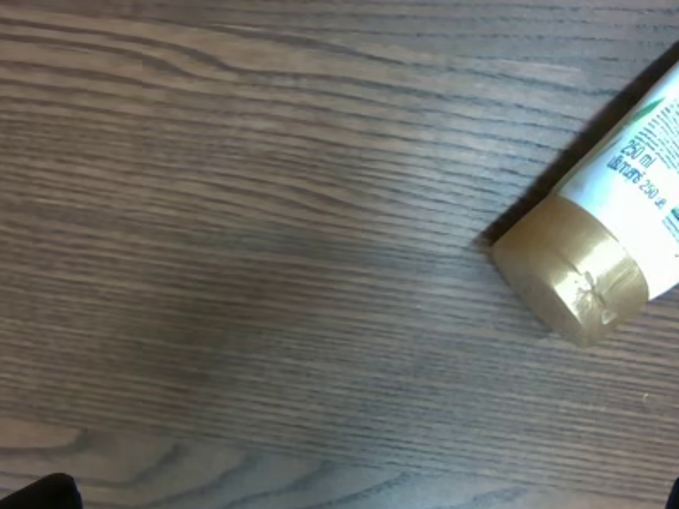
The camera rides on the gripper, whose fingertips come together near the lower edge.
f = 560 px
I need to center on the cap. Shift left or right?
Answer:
right
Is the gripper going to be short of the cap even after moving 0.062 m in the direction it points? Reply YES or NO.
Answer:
YES
